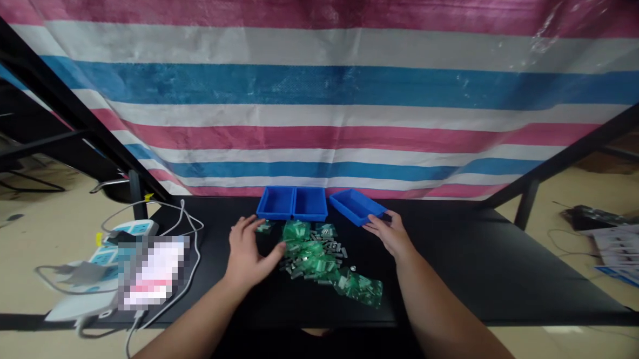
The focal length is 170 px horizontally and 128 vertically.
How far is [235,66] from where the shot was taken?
274 mm

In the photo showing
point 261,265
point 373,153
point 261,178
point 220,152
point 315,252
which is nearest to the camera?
point 261,265

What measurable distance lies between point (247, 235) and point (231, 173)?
263mm

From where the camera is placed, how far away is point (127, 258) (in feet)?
1.10

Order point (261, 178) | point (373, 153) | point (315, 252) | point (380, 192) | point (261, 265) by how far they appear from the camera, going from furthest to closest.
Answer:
point (380, 192) → point (261, 178) → point (373, 153) → point (315, 252) → point (261, 265)

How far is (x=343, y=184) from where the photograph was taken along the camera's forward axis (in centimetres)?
55.4

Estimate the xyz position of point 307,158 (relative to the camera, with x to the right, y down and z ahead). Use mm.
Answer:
(-35, -74, 452)

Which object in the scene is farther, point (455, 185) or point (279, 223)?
point (455, 185)

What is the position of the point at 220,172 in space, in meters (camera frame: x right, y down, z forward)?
(-0.287, -0.025, 0.466)

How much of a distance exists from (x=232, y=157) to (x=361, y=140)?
0.33 metres

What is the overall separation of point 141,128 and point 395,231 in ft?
2.14

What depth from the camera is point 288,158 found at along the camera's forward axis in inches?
17.50

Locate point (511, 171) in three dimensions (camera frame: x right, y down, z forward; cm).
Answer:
(63.8, -3.2, 63.2)

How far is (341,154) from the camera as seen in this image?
0.46 metres

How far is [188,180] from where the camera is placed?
0.49 meters

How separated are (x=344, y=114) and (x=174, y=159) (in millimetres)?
447

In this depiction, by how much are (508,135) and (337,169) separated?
0.41m

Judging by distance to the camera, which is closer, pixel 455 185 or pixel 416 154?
pixel 416 154

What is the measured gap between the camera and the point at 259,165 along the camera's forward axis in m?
0.47

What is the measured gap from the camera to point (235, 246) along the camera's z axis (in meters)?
0.31

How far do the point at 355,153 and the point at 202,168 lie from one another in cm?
42.4

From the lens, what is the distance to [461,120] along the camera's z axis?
40.6 centimetres

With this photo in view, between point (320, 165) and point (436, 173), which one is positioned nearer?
point (320, 165)
